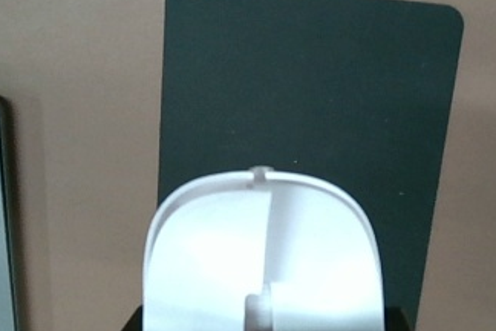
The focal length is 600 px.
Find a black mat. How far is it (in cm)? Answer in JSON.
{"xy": [310, 109], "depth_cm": 33.7}
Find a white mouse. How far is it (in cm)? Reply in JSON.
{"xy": [264, 322], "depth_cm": 13.0}
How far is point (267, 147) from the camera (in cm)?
34.5
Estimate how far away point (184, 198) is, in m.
0.133
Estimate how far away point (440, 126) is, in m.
0.331
